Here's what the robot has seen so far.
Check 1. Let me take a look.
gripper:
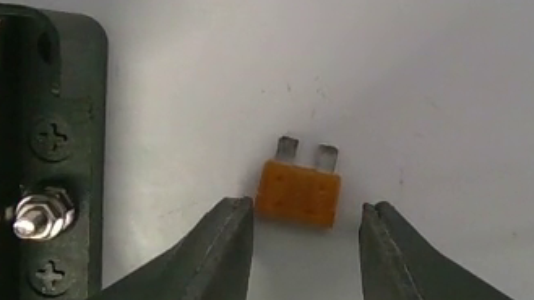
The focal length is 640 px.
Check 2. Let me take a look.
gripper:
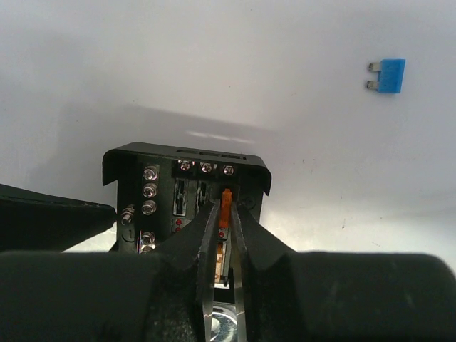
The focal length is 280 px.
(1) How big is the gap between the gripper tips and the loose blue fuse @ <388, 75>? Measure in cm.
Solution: ~12.1cm
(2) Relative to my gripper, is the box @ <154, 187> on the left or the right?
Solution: left
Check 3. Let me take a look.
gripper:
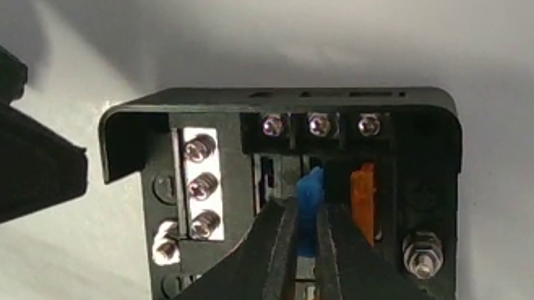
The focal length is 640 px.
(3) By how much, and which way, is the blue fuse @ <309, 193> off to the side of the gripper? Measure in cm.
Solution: right 0.4cm
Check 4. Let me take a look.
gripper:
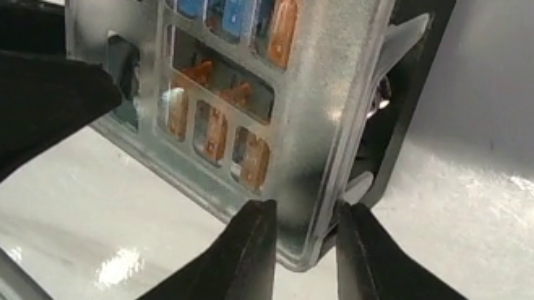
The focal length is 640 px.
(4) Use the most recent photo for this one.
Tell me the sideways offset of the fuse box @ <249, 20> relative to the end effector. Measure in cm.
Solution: left 0.9cm
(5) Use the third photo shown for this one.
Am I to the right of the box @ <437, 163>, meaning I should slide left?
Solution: no
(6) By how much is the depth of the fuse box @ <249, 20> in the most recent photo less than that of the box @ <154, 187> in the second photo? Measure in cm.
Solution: 2.1cm
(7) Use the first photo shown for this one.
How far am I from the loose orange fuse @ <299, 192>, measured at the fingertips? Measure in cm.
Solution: ~0.5cm
